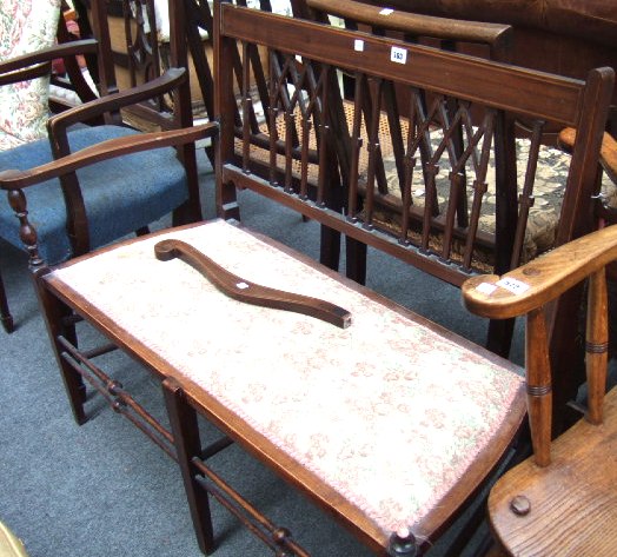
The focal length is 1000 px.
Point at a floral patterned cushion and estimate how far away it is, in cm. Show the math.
Position in the image: (313, 370)
Edges: (84, 260), (479, 451)
Apparent size = √((479 − 84)² + (451 − 260)²) = 439 px
Physical size ≈ 88.0 cm
Distance from the camera = focal length × physical size ÷ apparent size = 1000 × 88.0 ÷ 439 = 200.5 cm
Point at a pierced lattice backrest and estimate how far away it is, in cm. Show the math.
Position in the image: (409, 139)
Edges: (221, 83), (592, 192)
Apparent size = √((592 − 221)² + (192 − 83)²) = 387 px
Physical size ≈ 85.4 cm
Distance from the camera = focal length × physical size ÷ apparent size = 1000 × 85.4 ÷ 387 = 220.7 cm
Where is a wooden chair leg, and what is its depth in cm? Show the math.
Position in the image: (185, 462)
Edges: (172, 379), (209, 554)
Apparent size = √((209 − 172)² + (554 − 379)²) = 179 px
Physical size ≈ 37.8 cm
Distance from the camera = focal length × physical size ÷ apparent size = 1000 × 37.8 ÷ 179 = 211.2 cm
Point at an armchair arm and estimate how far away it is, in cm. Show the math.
Position in the image: (110, 106)
Edges: (50, 134), (185, 71)
Apparent size = √((185 − 50)² + (134 − 71)²) = 149 px
Physical size ≈ 39.0 cm
Distance from the camera = focal length × physical size ÷ apparent size = 1000 × 39.0 ÷ 149 = 261.7 cm
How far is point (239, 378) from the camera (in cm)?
200.6
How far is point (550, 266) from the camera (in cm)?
168.3
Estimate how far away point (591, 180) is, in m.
1.850
